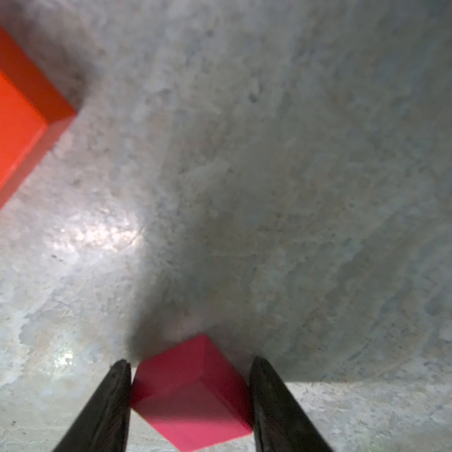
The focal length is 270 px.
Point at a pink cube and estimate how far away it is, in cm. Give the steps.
Pixel: (190, 398)
Edges: (168, 350), (212, 445)
Size in the image = √((212 - 168)² + (445 - 350)²) = 105 px
Physical size ≈ 3.5 cm
Distance = focal length · physical size / size in the image = 270 · 3.5 / 105 = 9.0 cm
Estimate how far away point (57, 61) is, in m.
0.061
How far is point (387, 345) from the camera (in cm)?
9.1
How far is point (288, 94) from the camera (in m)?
0.061
